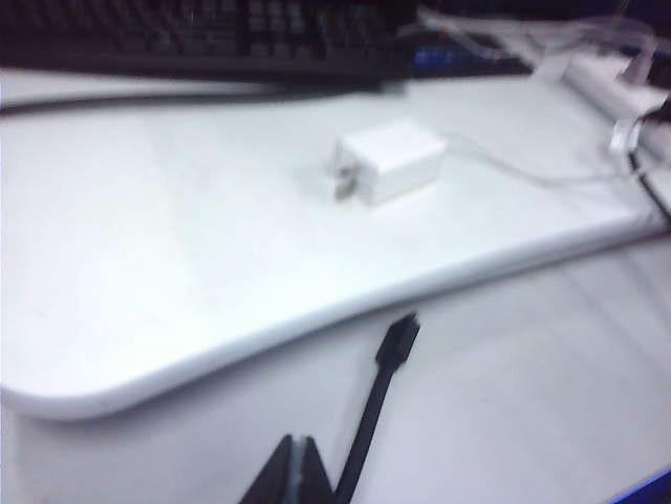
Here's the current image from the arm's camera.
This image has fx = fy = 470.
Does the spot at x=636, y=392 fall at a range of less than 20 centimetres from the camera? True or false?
False
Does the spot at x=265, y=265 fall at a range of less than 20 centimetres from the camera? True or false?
False
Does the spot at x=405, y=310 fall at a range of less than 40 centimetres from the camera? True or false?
True
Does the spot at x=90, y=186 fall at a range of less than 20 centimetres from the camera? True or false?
False
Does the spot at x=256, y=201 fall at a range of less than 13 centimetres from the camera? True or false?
False
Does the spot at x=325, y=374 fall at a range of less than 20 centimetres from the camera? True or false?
False
